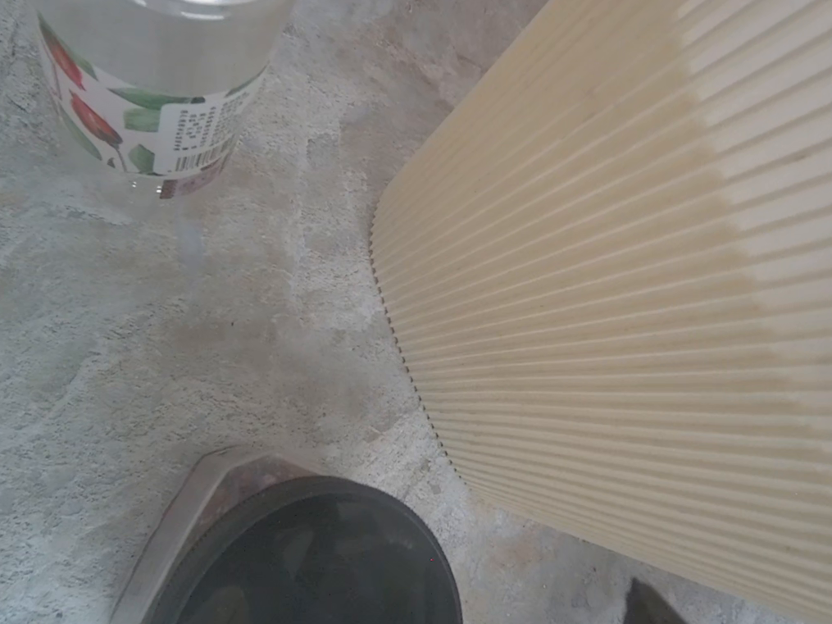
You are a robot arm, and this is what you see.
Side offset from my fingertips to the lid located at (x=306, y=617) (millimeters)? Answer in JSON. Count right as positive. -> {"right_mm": -34}
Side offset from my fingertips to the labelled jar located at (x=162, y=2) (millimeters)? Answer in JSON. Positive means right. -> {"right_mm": -59}
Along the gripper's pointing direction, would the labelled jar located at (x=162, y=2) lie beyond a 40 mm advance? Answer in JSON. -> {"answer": true}
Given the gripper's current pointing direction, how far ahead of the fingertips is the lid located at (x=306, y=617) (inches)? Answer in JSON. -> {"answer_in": 1.0}
